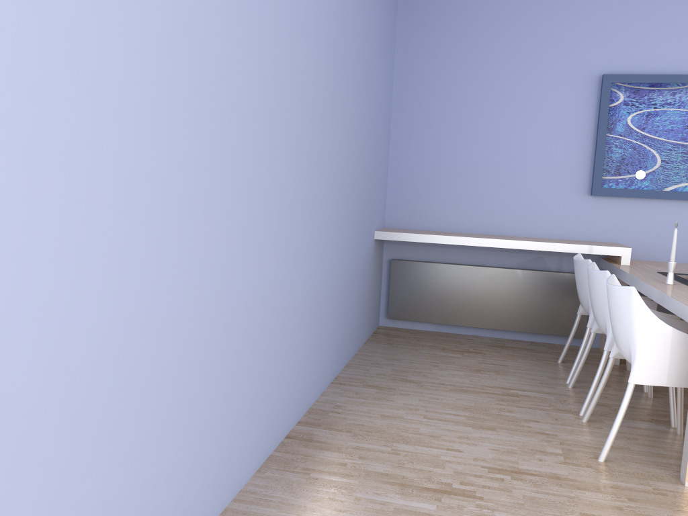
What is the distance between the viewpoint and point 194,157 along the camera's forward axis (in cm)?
171

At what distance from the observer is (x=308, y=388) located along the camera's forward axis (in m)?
3.07

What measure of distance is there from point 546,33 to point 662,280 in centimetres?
219

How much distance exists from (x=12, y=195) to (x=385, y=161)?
3927mm

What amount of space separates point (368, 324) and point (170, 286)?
121 inches

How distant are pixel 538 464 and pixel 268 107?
6.19 feet

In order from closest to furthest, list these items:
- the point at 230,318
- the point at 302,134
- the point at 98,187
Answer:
the point at 98,187 → the point at 230,318 → the point at 302,134

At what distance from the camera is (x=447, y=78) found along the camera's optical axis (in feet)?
15.7

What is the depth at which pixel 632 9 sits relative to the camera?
4.41 m

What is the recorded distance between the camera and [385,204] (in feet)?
16.2

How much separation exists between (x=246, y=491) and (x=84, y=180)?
1450 mm

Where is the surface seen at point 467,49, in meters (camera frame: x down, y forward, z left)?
(-1.65, 4.72, -0.98)

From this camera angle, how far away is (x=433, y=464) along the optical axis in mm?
2547

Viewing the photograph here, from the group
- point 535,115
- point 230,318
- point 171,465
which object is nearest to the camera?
point 171,465

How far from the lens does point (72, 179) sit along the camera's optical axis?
1.22 meters

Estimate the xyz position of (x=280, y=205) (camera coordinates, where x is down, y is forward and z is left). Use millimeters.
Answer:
(-214, 2452, 261)

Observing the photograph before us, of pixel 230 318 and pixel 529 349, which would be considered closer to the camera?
pixel 230 318

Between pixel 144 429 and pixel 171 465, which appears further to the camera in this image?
pixel 171 465

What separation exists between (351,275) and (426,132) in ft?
5.37

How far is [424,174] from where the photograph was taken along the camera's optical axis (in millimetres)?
4896

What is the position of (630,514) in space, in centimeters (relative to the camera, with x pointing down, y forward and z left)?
(96, 222, -107)

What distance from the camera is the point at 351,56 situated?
11.3 ft

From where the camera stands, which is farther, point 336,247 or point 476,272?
point 476,272
